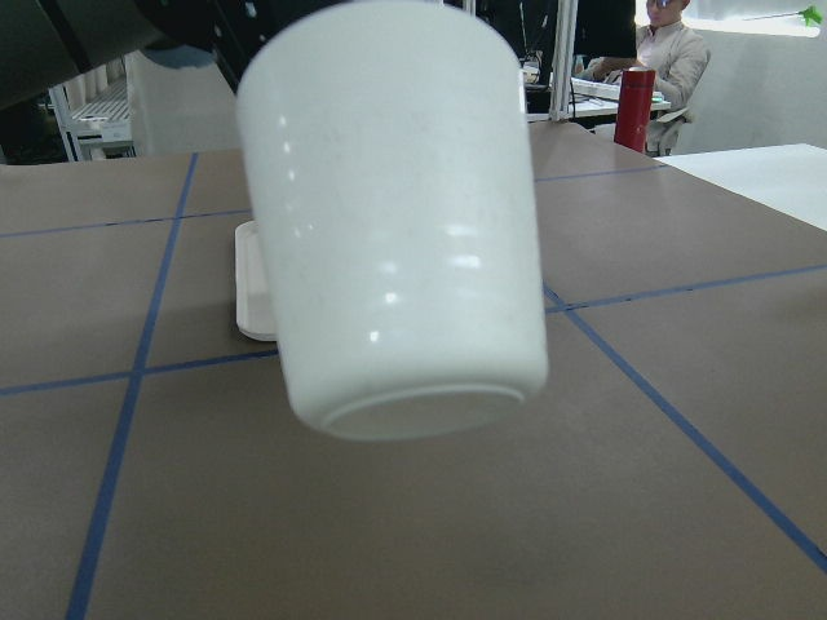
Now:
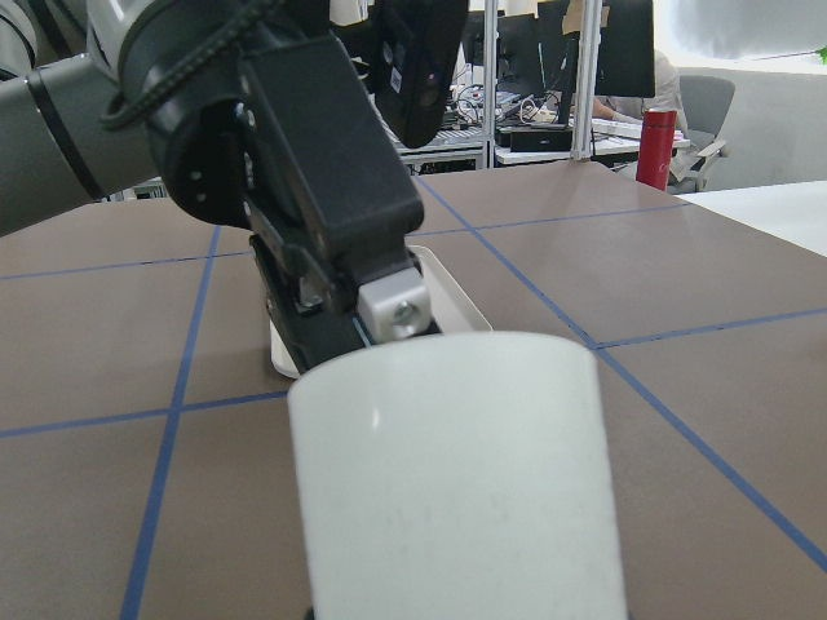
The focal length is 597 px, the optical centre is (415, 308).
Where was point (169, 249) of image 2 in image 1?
[135, 210]
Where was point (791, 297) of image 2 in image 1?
[760, 259]
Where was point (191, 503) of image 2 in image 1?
[151, 466]
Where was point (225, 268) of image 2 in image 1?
[192, 229]
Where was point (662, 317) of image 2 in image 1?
[632, 278]
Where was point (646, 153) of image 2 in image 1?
[625, 113]
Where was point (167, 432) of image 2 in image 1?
[128, 395]
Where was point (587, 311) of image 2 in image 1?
[558, 273]
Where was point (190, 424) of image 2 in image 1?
[152, 387]
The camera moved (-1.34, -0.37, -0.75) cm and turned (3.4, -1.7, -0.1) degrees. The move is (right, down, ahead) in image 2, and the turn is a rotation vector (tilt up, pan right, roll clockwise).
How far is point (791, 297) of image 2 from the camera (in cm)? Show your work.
In image 1: (760, 259)
Lens distortion: small
Corrected for the turn = (760, 259) rotated by (-3.4, 1.7, 0.1) degrees = (783, 295)
Parallax in x = 783 - 791 = -8 px, too small to triangulate
Depth ≈ 67.3 cm
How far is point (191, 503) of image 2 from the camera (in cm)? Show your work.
In image 1: (151, 466)
Lens distortion: small
Corrected for the turn = (151, 466) rotated by (-3.4, 1.7, 0.1) degrees = (167, 502)
Parallax in x = 167 - 191 = -24 px
Pixels from centre = 167 - 415 = -248 px
Depth = (focal length × move right - pixels from centre × move ahead) / parallax = (597 × (-1.34) - (-248) × (-0.75)) / (-24) = (-799.98 - 186) / (-24) = -985.98 / (-24) = 41.1 cm
